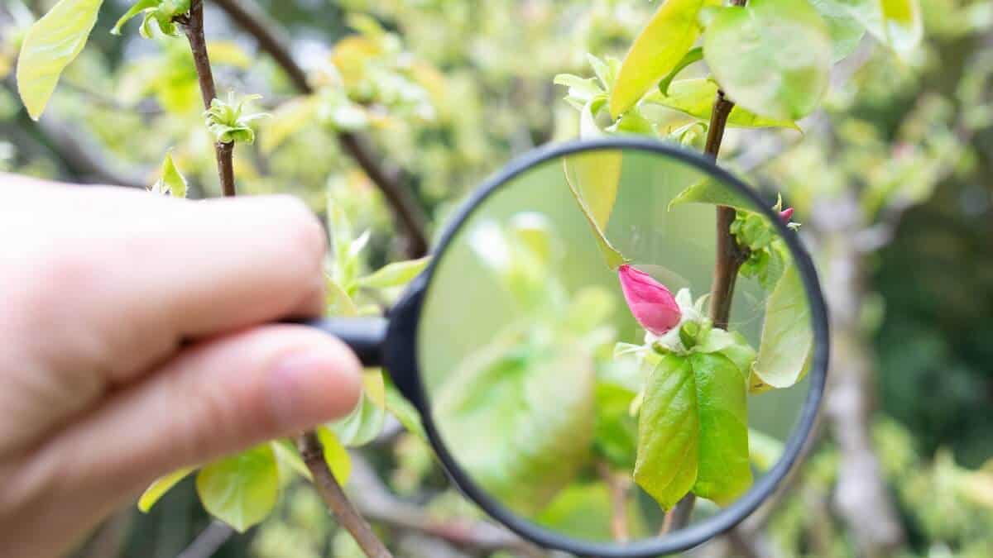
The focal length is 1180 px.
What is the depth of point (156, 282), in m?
0.20
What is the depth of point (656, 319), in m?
0.26
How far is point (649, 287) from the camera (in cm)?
26.2
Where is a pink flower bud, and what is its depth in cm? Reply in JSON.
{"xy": [649, 301], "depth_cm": 26.3}
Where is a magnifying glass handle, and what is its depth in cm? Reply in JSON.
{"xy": [357, 336], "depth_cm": 22.8}
